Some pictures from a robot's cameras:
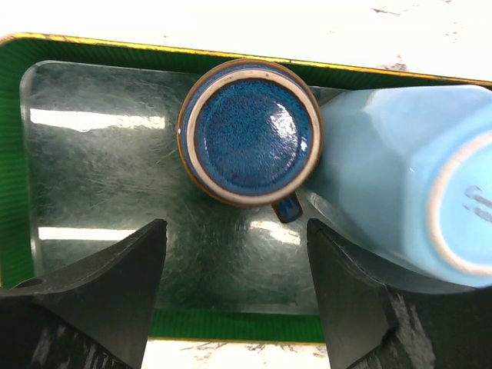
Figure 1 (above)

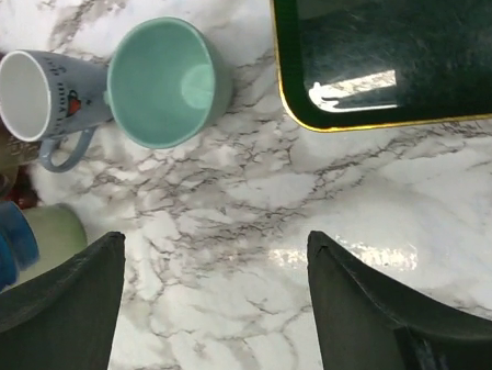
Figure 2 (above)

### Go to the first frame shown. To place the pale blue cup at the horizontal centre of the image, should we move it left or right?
left

